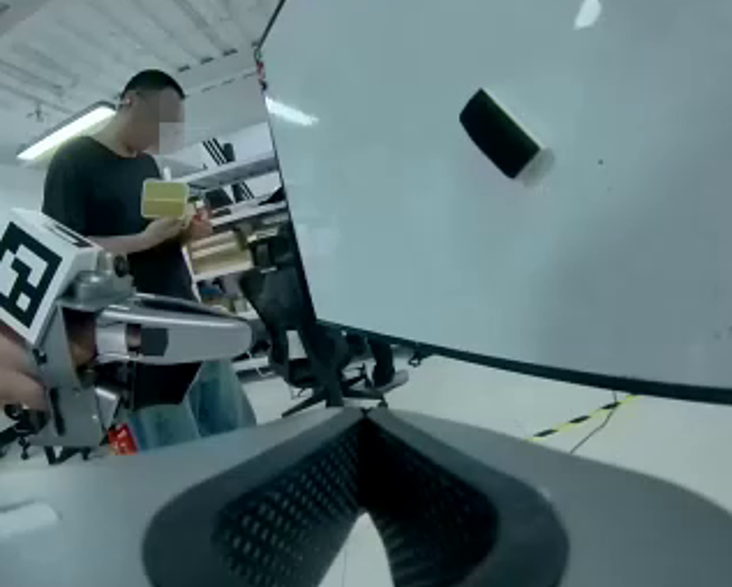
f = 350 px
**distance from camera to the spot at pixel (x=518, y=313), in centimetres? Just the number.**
45.6

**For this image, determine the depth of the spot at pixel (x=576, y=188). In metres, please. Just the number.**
0.335

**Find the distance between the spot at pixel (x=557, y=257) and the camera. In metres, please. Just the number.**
0.383

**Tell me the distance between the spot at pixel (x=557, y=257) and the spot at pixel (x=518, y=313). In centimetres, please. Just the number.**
10.2

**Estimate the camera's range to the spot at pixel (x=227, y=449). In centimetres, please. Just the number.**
7.7

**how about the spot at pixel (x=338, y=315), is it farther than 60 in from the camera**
No

